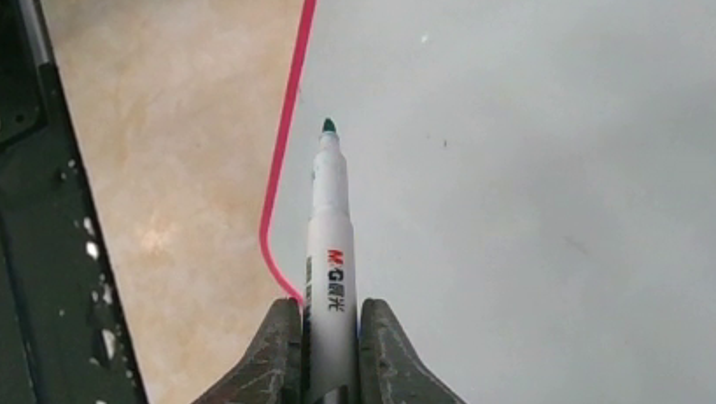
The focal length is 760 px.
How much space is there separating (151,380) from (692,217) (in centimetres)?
32.4

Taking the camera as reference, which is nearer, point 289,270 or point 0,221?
point 289,270

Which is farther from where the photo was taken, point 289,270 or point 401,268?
point 289,270

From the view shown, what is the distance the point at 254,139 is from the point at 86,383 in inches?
7.02

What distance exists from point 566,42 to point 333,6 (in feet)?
0.33

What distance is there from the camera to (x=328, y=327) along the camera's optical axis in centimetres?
12.1

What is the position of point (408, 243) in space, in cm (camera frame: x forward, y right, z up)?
(31.8, 2.1, -1.8)

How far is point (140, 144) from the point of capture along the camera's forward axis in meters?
0.49

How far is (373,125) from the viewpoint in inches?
12.01

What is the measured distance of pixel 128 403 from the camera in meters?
0.44

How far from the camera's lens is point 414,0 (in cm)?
26.8

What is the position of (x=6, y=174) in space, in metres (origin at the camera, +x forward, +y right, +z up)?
(0.506, -0.236, 0.019)

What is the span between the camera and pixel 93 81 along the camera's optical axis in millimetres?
513

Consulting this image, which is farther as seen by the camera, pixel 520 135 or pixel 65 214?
pixel 65 214

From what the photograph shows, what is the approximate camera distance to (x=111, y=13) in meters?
0.53

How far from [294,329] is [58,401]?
38.4cm

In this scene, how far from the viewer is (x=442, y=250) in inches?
12.07

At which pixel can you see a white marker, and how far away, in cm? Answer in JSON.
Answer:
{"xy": [329, 228], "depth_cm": 15.0}
